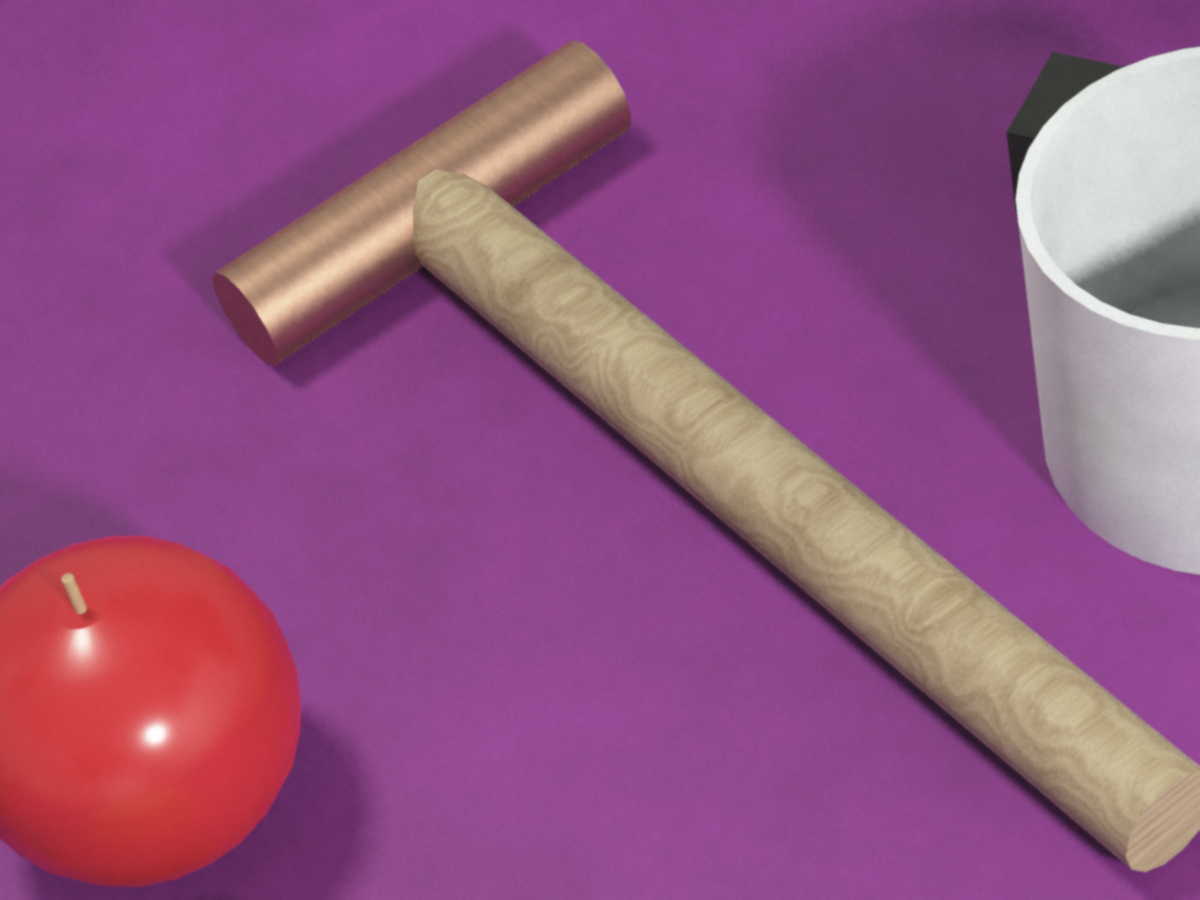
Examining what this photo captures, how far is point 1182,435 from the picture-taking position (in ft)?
2.504

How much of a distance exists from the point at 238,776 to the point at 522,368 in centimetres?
15.8

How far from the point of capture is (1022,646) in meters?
0.760

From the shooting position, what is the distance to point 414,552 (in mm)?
839

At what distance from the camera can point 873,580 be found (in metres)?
0.780

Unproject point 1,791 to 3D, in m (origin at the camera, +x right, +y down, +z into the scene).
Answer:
(-0.124, 0.071, 0.749)

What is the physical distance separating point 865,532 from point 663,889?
90 millimetres

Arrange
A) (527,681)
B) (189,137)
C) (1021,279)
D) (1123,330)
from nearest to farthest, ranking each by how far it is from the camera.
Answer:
(1123,330) → (527,681) → (1021,279) → (189,137)

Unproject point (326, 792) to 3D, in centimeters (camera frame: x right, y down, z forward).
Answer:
(-6.0, 7.5, 79.7)

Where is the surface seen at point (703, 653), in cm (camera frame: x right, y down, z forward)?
(2.3, 4.5, 80.5)

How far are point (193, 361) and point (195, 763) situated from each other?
171mm

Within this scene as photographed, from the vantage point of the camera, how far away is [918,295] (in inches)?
34.10

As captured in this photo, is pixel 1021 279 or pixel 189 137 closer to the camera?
pixel 1021 279

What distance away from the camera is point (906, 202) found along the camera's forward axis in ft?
2.912

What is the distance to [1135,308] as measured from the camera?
0.846m

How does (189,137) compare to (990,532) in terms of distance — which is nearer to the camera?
(990,532)

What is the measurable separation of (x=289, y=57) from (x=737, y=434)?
213 mm

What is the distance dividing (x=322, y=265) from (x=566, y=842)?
0.171 m

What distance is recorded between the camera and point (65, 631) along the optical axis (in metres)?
0.747

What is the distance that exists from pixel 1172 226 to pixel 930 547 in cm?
10.2

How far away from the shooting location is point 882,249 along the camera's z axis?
878mm

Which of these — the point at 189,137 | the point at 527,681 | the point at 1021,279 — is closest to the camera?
the point at 527,681
